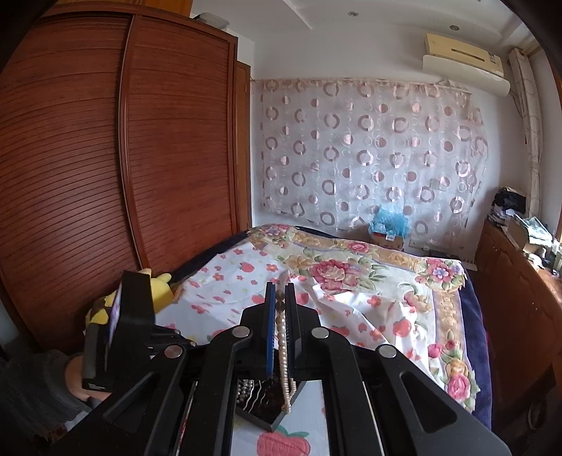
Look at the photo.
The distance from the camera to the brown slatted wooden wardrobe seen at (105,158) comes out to 609 mm.
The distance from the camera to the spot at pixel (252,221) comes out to 2490 mm.
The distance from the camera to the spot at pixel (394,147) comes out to 1552 mm.
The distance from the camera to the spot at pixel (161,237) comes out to 929 mm.
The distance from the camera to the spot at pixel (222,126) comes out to 1119 mm.
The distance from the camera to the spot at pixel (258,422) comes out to 216 mm.
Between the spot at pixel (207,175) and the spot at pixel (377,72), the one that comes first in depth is the spot at pixel (207,175).
